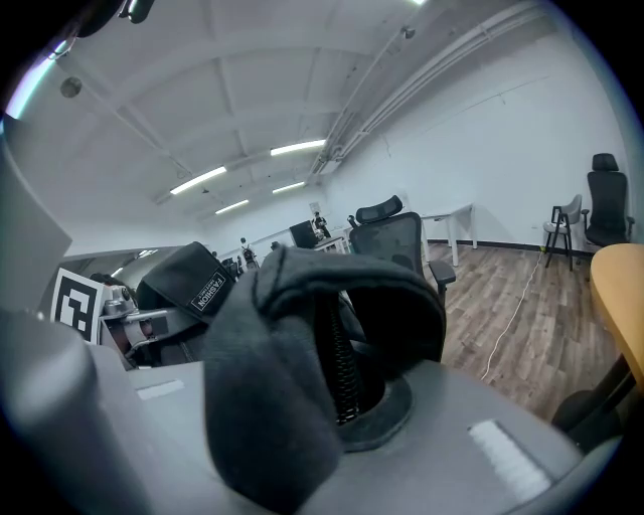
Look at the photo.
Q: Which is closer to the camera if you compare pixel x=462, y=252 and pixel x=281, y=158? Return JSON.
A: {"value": "pixel x=462, y=252"}
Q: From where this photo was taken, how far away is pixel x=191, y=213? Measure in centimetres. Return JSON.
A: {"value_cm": 455}
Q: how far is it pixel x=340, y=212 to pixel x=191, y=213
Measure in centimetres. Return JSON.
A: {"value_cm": 585}
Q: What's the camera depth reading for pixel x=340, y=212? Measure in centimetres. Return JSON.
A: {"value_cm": 613}
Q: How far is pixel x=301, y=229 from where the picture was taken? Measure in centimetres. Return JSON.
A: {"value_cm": 262}
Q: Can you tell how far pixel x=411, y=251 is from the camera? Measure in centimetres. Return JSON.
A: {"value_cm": 92}
